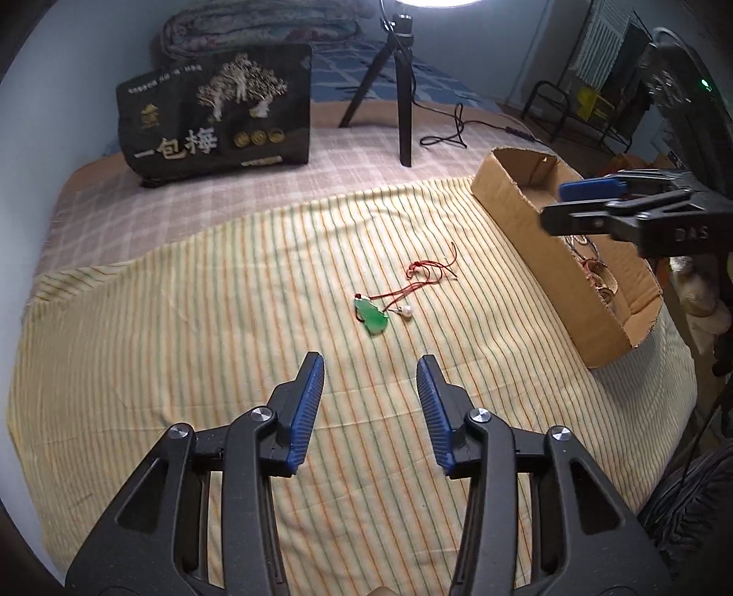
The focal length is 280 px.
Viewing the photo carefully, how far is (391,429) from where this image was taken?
0.571 ft

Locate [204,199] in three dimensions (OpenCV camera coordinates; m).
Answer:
(-0.176, -0.098, 0.260)

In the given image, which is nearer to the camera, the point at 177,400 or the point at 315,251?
the point at 177,400

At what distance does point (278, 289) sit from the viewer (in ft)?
0.713

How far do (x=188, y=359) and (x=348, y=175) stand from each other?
0.251 m

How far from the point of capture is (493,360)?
0.684 feet

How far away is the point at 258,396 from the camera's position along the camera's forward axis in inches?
6.76

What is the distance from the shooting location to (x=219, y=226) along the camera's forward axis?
0.788ft

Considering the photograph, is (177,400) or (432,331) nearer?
(177,400)

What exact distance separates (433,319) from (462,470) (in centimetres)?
16.2

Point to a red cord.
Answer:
(426,271)

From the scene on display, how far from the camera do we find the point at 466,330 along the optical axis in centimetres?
21.9

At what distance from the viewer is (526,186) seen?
0.348 metres

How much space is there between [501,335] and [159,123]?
16.36 inches

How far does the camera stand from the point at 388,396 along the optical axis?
18.7 cm

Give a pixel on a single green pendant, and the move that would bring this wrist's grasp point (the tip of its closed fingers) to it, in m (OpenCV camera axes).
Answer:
[372, 314], offset (0.005, -0.015, 0.085)

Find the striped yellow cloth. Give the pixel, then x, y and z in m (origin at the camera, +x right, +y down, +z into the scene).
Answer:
(183, 321), at (-0.144, 0.025, 0.188)

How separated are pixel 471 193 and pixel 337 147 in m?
0.183

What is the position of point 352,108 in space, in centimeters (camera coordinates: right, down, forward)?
(-2.0, -26.2, 35.0)

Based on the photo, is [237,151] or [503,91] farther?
[503,91]
